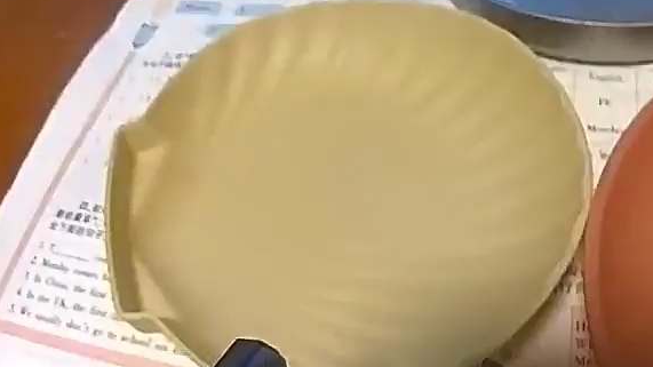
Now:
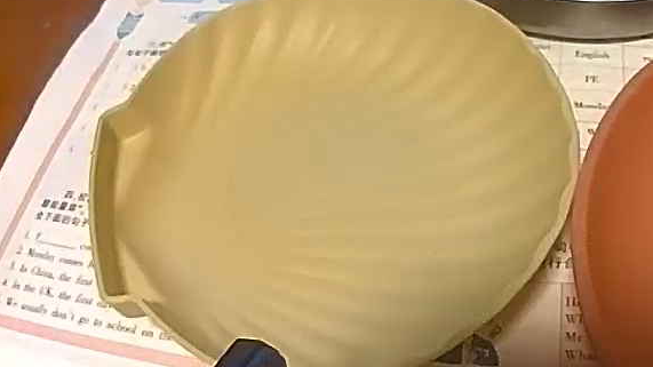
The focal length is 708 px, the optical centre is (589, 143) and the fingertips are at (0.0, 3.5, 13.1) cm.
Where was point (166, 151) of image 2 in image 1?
[182, 167]
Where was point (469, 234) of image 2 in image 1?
[482, 257]
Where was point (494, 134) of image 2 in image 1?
[508, 157]
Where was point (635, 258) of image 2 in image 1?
[644, 284]
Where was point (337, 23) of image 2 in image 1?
[353, 40]
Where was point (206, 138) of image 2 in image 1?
[222, 154]
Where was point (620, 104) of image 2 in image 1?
[634, 130]
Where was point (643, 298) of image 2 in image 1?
[651, 323]
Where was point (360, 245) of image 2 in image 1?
[373, 265]
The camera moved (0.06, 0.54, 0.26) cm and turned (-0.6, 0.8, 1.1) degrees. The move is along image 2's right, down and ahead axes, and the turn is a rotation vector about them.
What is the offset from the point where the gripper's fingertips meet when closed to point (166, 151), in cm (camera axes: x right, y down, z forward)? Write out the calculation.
In image 1: (182, 167)
Lens distortion: too large to triangulate
Depth by eye ≈ 19.5 cm
Right of the camera ≈ -13.4 cm
Down from the camera ≈ 0.3 cm
Offset = (right, down, depth) − fingertips = (-13.4, 0.3, 19.5) − (0.0, 3.5, 13.1) = (-13.4, -3.2, 6.4) cm
Would the fingertips close on that exact spot? no
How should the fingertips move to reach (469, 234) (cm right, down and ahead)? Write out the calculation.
In image 1: (482, 257)
Lens distortion: small
With the camera's turn undone = (482, 257) rotated by (0.6, -0.8, -1.1) degrees = (474, 252)
Disparity in y = 252 − 234 = 18 px
Pixels from centre = 252 − 143 = 109 px
Depth = (focal length × move down − pixels from centre × move ahead) ÷ disparity = (708 × 0.54 − 109 × 0.26) ÷ 18 = (382.32 − 28.34) ÷ 18 = 353.98 ÷ 18 = 19.7 cm
Right of the camera = (x − centre x) × depth ÷ focal length = (469 − 589) × 19.7 ÷ 708 = -3.3 cm
Down from the camera = (y − centre y) × depth ÷ focal length = (234 − 143) × 19.7 ÷ 708 = 2.5 cm
Offset = (right, down, depth) − fingertips = (-3.3, 2.5, 19.7) − (0.0, 3.5, 13.1) = (-3.3, -1.0, 6.6) cm
Would the fingertips close on that exact spot? no
